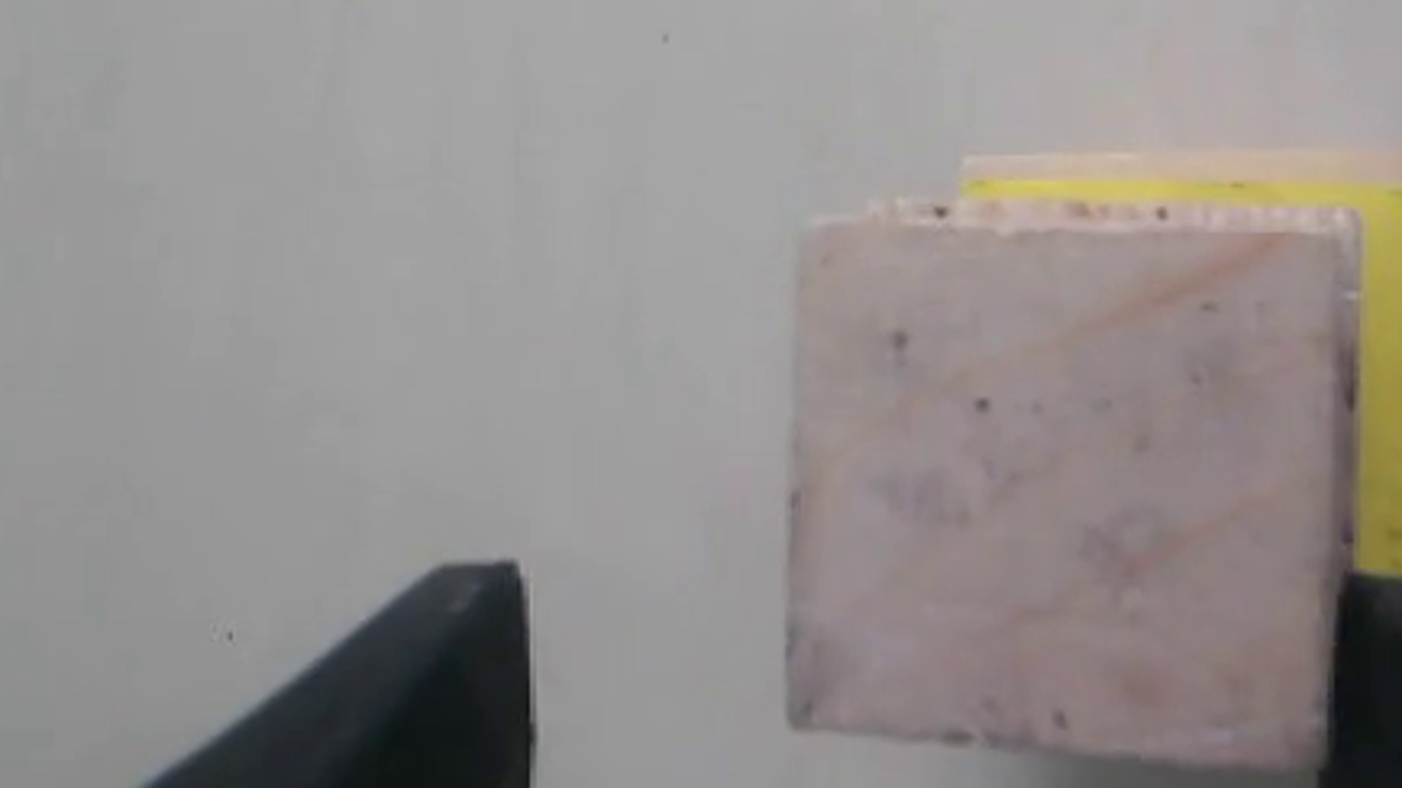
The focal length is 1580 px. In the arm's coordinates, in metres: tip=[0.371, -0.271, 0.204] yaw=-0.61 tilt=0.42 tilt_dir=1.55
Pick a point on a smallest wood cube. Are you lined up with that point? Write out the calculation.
Smallest wood cube: pixel (1074, 447)
Spot straight below the gripper: (950, 687)
Error right in the image ≈ 0.010 m
Error up in the image ≈ 0.018 m
Image right, in the arm's axes = (cos(yaw), sin(yaw)) = (cos(-0.61), sin(-0.61)) = (0.820, -0.573)
Image up, in the arm's axes = (-sin(yaw), cos(yaw)) = (0.573, 0.820)
Move = error right × image right + error up × image up = 0.010 × (0.820, -0.573) + 0.018 × (0.573, 0.820) = (0.019, 0.009) m
Target = tip + move = (0.371, -0.271) + (0.019, 0.009) = (0.390, -0.262) m
Distance to move = √(0.019² + 0.009²) = 0.021 m
Lined up (within 0.02 m)? 0.021 ≥ 0.02, so no
